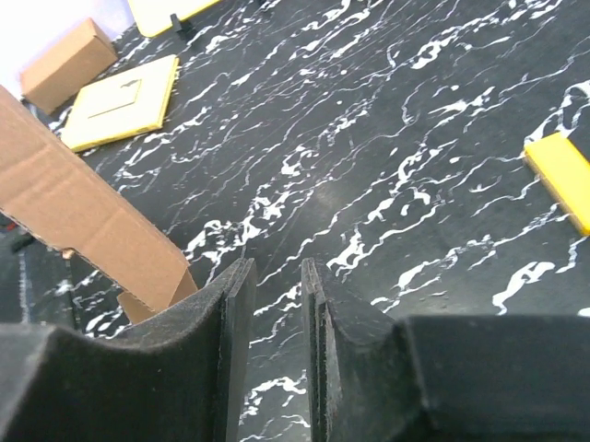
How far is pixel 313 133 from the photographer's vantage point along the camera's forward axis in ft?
1.390

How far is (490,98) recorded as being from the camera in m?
0.356

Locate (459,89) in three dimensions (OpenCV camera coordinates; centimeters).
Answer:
(17.1, -14.0, 37.4)

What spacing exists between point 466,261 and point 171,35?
0.634 metres

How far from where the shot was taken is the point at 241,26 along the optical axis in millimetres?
580

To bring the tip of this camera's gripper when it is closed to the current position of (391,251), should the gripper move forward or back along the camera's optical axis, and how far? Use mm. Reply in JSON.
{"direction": "forward", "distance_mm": 179}

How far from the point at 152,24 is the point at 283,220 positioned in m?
0.474

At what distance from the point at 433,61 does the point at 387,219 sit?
0.200 meters

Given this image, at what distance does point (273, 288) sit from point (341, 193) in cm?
11.9

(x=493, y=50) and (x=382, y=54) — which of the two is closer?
(x=493, y=50)

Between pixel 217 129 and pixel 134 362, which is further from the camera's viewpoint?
pixel 217 129

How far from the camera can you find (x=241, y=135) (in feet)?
1.538

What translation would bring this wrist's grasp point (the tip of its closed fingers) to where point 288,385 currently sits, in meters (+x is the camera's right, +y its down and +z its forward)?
(0.002, 0.122, 0.163)

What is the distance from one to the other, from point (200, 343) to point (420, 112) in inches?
14.59

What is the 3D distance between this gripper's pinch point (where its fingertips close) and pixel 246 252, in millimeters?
242

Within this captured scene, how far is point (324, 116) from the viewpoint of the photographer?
1.409ft

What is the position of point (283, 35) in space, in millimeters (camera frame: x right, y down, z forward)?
(-18, -277, 528)

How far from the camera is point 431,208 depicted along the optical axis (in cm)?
33.1

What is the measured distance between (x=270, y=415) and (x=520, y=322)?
1.035 ft

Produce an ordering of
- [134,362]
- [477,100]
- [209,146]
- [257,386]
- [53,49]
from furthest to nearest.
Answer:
[53,49]
[209,146]
[477,100]
[257,386]
[134,362]

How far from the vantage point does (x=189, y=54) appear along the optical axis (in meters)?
0.603

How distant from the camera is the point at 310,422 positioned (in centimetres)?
29.2

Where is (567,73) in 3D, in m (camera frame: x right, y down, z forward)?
(0.256, -0.142, 0.337)

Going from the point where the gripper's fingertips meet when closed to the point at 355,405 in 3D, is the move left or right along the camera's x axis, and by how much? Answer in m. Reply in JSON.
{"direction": "right", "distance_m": 0.018}

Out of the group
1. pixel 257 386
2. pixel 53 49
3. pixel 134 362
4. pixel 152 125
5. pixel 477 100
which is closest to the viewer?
pixel 134 362

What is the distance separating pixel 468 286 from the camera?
11.46 inches
